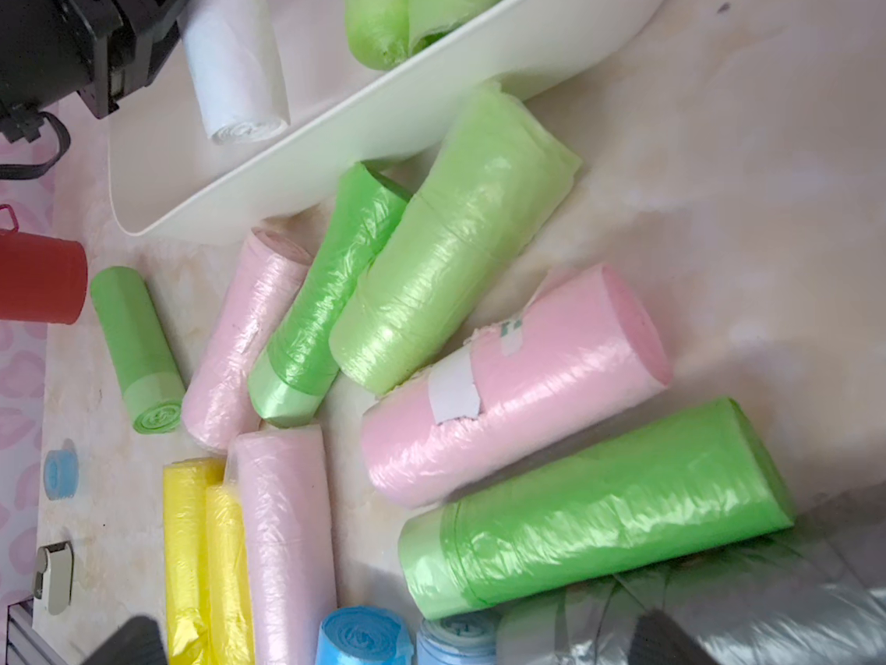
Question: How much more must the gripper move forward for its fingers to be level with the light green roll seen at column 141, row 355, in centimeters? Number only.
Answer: 31.2

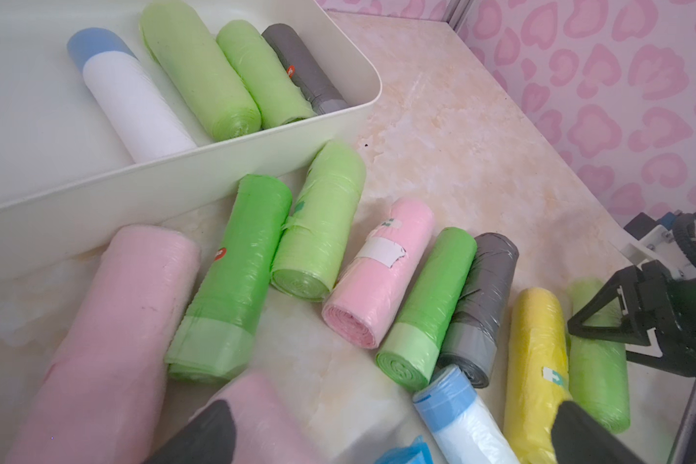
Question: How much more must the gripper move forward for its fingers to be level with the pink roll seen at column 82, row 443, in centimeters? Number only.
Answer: 3.1

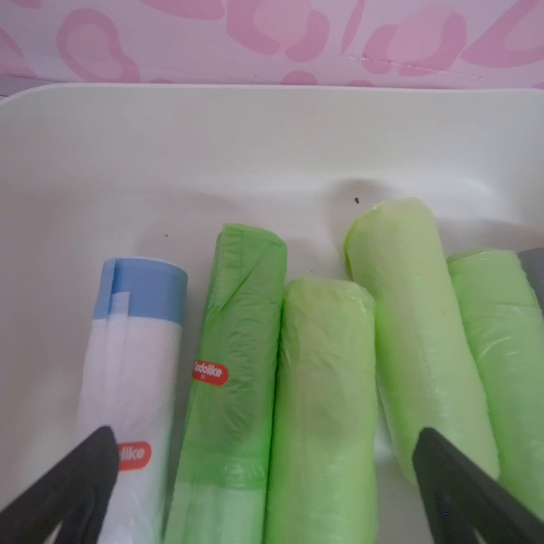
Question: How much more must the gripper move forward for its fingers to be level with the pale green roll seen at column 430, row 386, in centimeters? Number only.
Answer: 5.2

